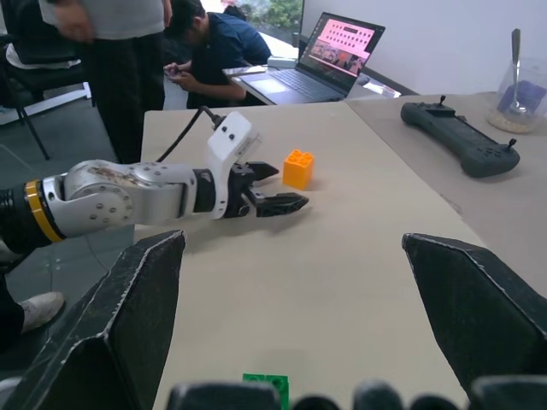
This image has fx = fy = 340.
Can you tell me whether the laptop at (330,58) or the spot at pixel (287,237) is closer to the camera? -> spot at pixel (287,237)
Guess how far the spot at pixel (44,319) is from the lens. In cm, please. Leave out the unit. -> 104.3
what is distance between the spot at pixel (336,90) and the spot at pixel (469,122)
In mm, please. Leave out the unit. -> 564
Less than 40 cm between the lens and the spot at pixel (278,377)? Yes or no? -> Yes.
